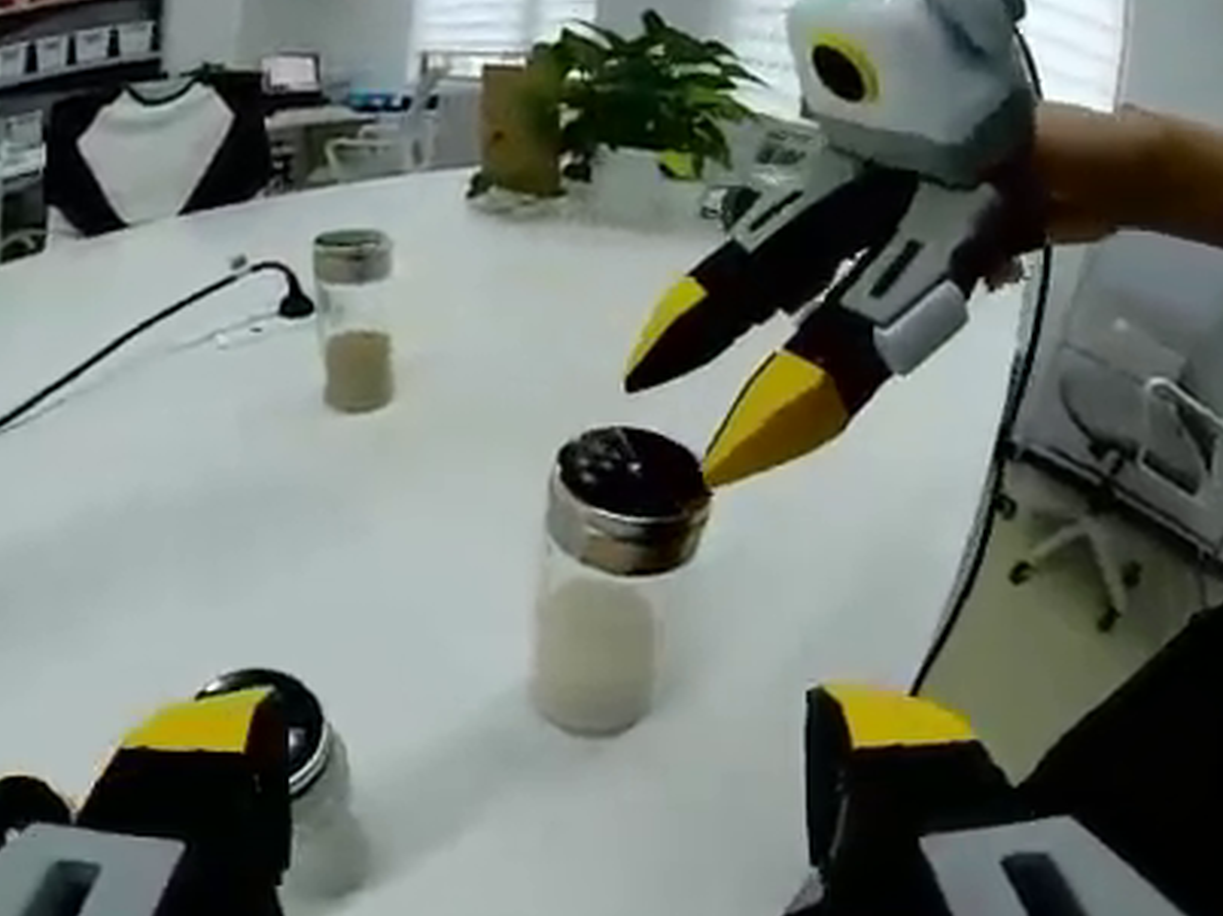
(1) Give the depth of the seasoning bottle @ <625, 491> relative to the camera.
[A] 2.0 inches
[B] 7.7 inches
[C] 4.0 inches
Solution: [B] 7.7 inches
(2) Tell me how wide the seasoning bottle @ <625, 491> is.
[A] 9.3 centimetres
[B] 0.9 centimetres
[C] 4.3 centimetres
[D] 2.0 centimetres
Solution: [C] 4.3 centimetres
